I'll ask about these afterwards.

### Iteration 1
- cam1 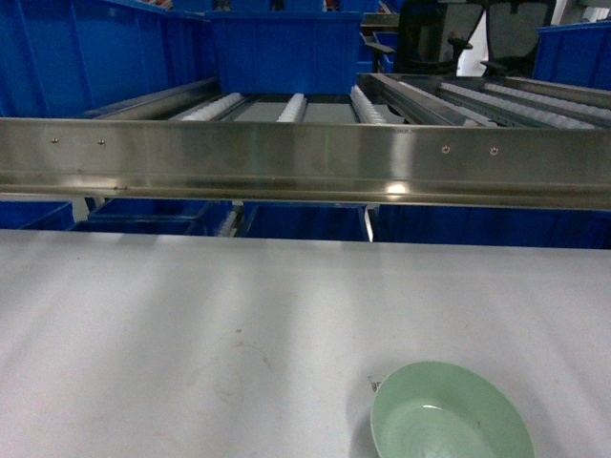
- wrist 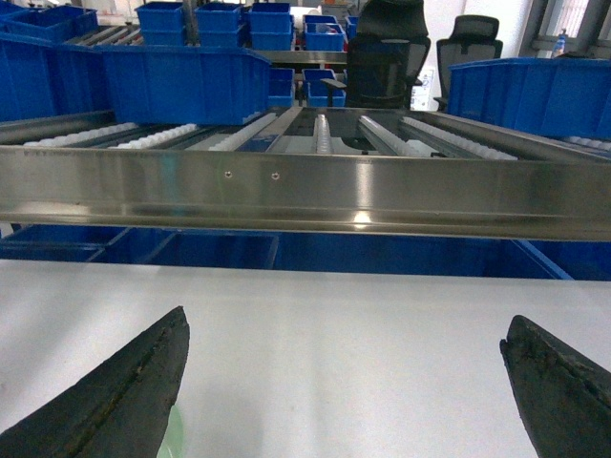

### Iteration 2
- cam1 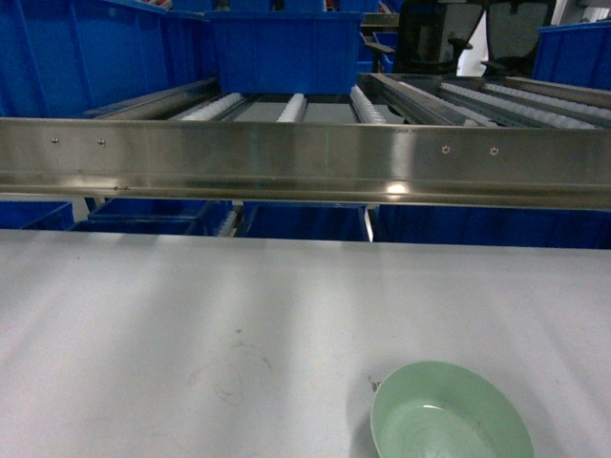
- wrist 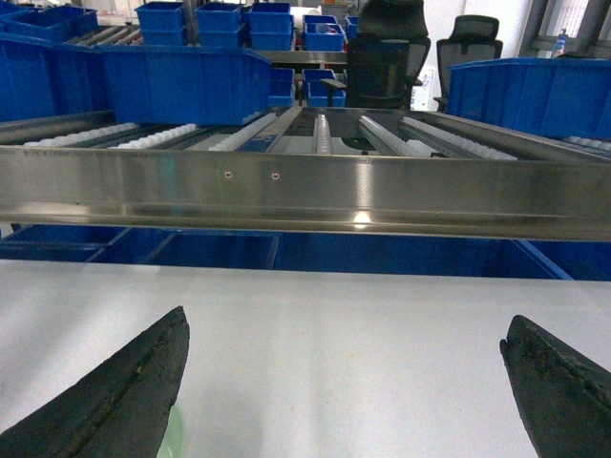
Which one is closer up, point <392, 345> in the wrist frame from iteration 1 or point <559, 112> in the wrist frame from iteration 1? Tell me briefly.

Pretty sure it's point <392, 345> in the wrist frame from iteration 1.

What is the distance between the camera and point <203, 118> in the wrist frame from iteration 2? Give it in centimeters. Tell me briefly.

Around 94.3 centimeters.

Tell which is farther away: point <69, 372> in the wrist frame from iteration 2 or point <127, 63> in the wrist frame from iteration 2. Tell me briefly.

That's point <127, 63> in the wrist frame from iteration 2.

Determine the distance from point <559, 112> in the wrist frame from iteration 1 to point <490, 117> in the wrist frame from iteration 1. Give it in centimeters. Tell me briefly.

My estimate is 15.8 centimeters.

